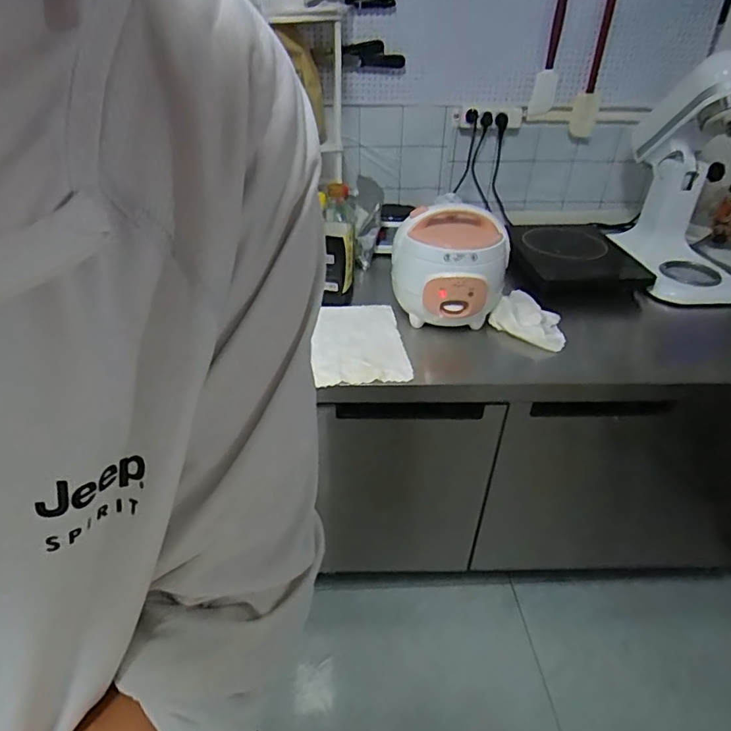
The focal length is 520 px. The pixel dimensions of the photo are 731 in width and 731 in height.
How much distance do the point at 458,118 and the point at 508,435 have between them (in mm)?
948

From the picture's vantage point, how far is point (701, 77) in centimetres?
130.6

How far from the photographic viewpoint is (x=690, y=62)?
140.2 cm

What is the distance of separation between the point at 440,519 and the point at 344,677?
45.0 cm

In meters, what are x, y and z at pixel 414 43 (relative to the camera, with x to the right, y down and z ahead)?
(0.132, -0.867, 1.371)

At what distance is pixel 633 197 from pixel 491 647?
1361 mm

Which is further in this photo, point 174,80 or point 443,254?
point 443,254

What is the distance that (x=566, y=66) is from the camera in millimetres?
1425

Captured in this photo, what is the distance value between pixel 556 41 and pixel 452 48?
0.28 meters

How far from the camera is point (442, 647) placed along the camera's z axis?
4.417 feet

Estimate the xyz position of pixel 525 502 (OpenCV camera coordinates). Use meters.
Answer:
(0.360, 0.308, 1.179)

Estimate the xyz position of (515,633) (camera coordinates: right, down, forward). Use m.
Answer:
(0.392, 0.698, 1.375)

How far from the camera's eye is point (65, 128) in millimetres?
148

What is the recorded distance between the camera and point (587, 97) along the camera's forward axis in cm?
146.6

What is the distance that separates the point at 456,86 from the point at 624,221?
666mm

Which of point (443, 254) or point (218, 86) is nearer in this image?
point (218, 86)

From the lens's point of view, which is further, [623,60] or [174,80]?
[623,60]

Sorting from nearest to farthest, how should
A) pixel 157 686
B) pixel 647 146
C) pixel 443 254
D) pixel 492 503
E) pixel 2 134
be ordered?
pixel 2 134 < pixel 157 686 < pixel 443 254 < pixel 492 503 < pixel 647 146

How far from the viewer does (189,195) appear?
175 millimetres

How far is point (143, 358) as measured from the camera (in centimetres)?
18.9

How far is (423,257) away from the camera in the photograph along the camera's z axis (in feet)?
3.37

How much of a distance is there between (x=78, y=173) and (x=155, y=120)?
35 mm

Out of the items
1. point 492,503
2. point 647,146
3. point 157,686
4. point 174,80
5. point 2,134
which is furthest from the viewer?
point 647,146
